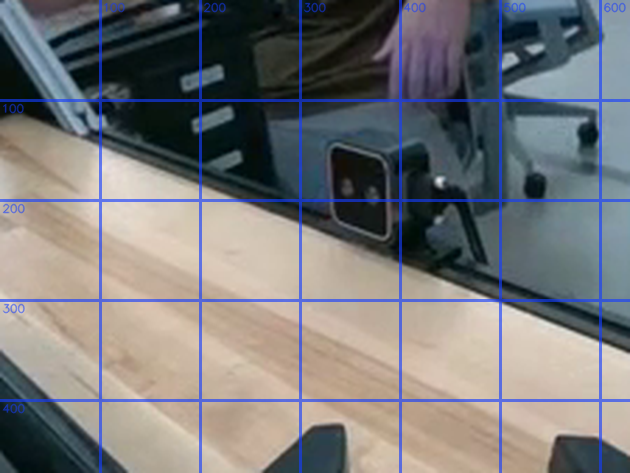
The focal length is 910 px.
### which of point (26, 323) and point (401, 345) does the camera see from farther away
point (26, 323)

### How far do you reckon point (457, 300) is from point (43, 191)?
311 mm

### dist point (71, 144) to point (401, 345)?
376 mm

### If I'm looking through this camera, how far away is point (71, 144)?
660 mm

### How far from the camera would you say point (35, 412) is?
339 mm

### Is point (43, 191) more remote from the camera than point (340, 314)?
yes

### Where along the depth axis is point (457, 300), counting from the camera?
392 mm

